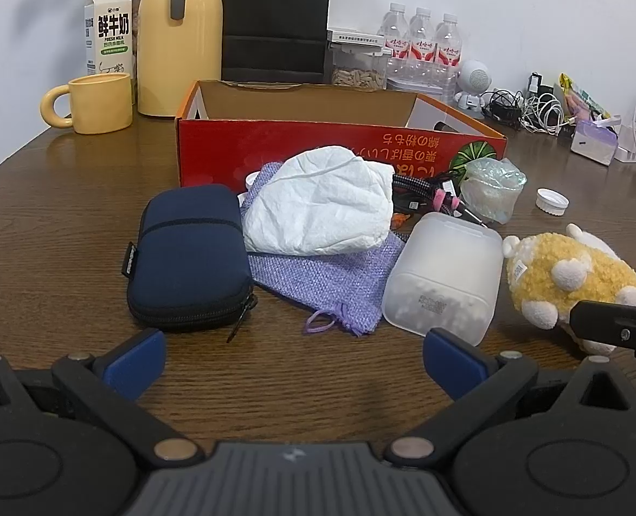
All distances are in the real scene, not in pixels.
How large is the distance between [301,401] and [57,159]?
16.59 inches

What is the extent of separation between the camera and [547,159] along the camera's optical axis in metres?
0.625

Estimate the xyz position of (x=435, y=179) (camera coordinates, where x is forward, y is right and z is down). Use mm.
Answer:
(365, 111, -73)

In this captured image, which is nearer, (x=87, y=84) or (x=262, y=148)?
(x=262, y=148)

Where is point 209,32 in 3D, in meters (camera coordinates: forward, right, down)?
(0.531, -0.163, -0.342)

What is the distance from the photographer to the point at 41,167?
384 mm

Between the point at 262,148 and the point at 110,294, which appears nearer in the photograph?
the point at 110,294

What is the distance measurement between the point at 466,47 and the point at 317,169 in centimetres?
78.2

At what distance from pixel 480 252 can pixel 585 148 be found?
0.682m

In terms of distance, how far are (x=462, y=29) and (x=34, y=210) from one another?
911mm

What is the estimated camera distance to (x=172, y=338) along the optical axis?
0.670 feet

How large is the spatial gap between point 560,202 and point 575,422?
422mm

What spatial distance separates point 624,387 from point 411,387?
130 millimetres

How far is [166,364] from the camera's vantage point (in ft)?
0.621

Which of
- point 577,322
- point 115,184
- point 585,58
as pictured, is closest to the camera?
point 577,322

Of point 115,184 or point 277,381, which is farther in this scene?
point 115,184

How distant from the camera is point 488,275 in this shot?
0.224 meters

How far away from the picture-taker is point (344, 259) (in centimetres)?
24.8

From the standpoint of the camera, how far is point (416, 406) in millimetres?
184

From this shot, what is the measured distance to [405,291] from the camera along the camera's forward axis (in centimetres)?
21.7

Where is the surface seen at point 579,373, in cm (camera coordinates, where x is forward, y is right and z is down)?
(8.2, 6.5, 2.9)

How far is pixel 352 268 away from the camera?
24.5 cm

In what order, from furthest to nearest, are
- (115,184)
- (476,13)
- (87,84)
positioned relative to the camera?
(476,13), (87,84), (115,184)
